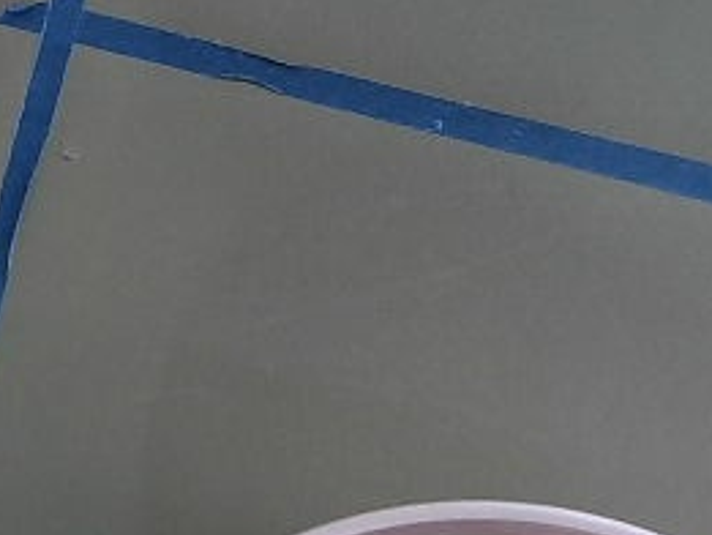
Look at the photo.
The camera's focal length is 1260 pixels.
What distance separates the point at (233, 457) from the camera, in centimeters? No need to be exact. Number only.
36

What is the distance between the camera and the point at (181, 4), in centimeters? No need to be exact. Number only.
36

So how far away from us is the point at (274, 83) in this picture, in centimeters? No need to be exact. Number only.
36

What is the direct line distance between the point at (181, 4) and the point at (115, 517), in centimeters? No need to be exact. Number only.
15

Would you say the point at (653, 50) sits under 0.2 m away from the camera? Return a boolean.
False

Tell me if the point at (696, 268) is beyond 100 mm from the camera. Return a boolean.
True

